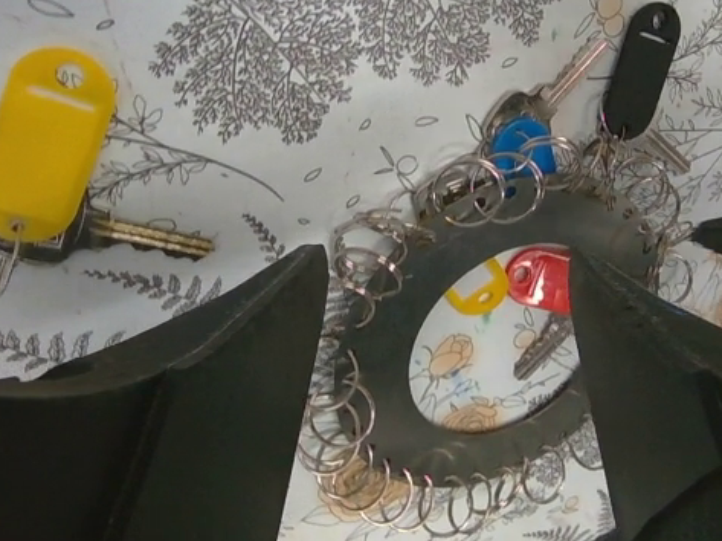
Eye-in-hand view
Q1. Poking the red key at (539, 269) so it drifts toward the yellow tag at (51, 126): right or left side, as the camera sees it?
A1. right

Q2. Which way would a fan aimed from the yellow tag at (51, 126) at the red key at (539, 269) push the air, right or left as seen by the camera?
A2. right

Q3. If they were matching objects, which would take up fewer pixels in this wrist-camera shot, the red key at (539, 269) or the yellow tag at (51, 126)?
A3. the red key

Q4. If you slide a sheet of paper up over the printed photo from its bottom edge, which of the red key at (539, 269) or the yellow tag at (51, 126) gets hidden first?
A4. the red key

